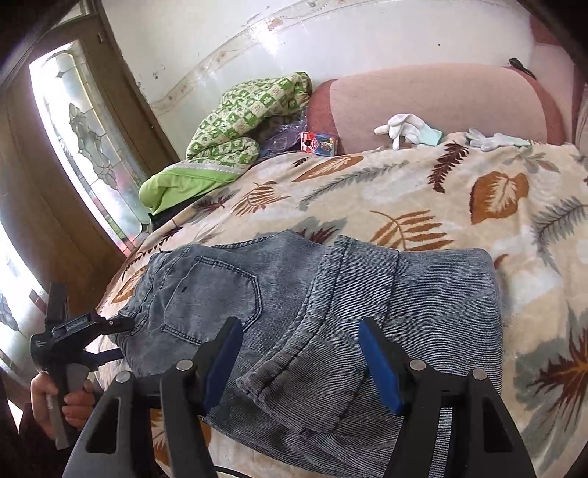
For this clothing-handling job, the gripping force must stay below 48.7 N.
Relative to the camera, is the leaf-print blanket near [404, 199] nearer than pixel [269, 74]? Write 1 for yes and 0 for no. 1
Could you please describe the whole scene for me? A piece of grey denim clothing lies on a cream patterned cover, with black gripper jaws in front of it and a hand holding a black device at the left. Behind it are a green and white cloth, a small colourful box and a pinkish padded backrest. A decorative glass panel in a brown frame is on the left.
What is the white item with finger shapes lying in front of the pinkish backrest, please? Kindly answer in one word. Glove
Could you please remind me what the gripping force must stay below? 48.7 N
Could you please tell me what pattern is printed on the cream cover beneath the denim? It is printed with leaves in brown, dark reddish and grey-green tones.
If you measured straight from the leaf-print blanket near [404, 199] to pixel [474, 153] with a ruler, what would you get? 9.0 in
